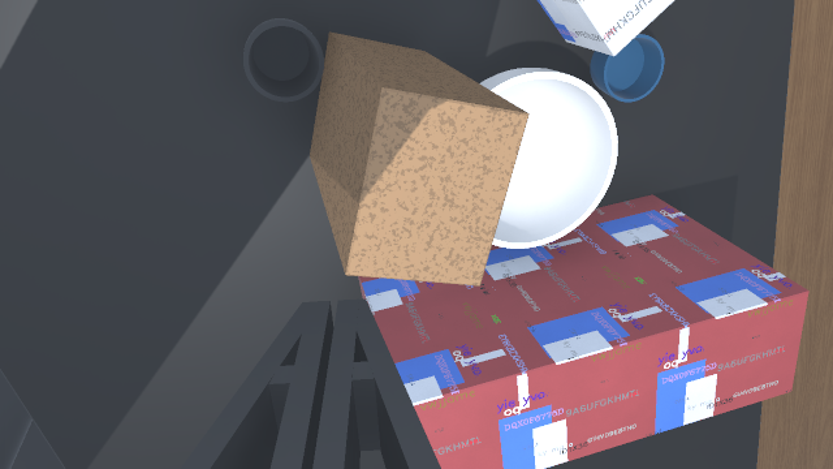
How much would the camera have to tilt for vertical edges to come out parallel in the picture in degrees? About 62°.
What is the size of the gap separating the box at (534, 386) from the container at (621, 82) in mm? About 78 millimeters.
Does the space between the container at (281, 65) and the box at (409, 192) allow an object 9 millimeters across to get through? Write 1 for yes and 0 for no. 0
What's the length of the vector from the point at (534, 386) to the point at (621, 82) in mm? About 212 millimeters.
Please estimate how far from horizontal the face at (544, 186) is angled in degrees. About 55°.
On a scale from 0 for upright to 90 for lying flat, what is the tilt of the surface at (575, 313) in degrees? About 0°.
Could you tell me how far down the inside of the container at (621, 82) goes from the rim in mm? About 17 millimeters.
